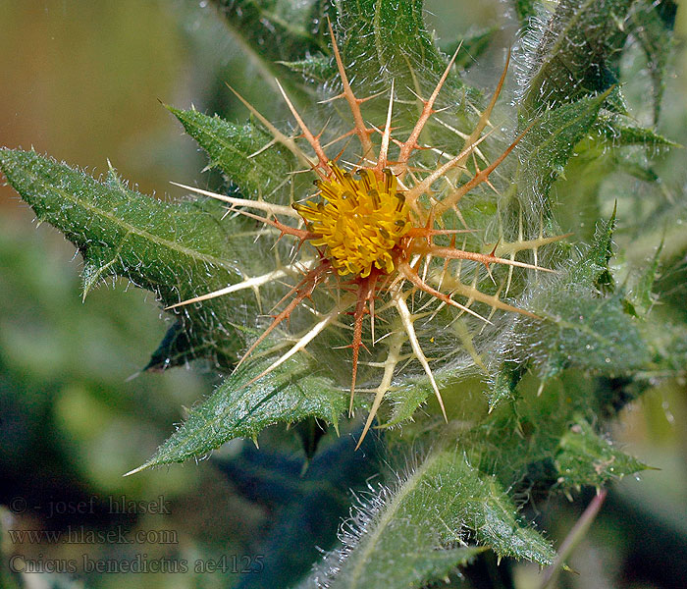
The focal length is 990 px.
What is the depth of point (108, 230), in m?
0.096
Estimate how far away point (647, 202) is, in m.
0.117
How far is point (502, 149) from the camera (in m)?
0.101
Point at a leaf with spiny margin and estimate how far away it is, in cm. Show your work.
Pixel: (431, 527)
Edge pixels: (305, 586), (513, 504)
Span in the image = √((513 − 305)² + (586 − 504)²) = 224 px
Physical span ≈ 2.1 cm
Distance from the camera = focal length × physical span / span in the image = 990 × 2.1 / 224 = 9.3 cm
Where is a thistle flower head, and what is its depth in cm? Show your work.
Pixel: (377, 238)
Edge pixels: (362, 435), (456, 52)
Span in the image = √((456 − 362)² + (435 − 52)²) = 394 px
Physical span ≈ 3.6 cm
Distance from the camera = focal length × physical span / span in the image = 990 × 3.6 / 394 = 9.0 cm
